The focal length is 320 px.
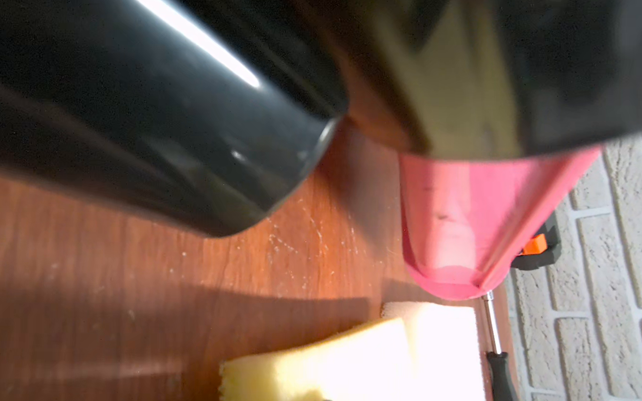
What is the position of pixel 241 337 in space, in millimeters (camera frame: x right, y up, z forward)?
(-28, -44, 104)

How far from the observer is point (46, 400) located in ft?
0.192

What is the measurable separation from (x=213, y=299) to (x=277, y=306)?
0.030m

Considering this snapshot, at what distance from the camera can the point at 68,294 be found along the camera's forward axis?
0.218 feet

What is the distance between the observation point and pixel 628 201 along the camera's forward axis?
0.538 meters

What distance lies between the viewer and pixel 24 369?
0.057m

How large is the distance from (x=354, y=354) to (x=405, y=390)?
40 mm

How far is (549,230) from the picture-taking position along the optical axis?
432 millimetres

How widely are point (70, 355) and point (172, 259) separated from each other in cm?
3.3

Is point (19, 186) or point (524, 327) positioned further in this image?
point (524, 327)

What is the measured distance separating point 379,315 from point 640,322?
0.523 meters

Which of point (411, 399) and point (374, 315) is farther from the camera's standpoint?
point (374, 315)

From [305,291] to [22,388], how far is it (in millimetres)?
98

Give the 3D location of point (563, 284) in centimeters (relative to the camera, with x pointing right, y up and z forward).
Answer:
(38.1, -12.9, 55.5)

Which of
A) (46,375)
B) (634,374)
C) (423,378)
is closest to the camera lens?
(46,375)

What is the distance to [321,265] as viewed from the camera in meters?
0.151

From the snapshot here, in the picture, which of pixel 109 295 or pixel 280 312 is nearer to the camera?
pixel 109 295

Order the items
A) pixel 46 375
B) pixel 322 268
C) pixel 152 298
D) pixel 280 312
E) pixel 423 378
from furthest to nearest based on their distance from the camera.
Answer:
pixel 423 378 → pixel 322 268 → pixel 280 312 → pixel 152 298 → pixel 46 375

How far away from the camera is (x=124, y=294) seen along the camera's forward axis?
76 millimetres

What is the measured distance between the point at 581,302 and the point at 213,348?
627mm

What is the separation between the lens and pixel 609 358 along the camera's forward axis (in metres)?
0.505

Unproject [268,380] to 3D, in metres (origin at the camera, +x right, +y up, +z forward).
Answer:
(-0.014, -0.045, 0.080)

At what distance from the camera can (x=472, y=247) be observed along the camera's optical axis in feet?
0.455
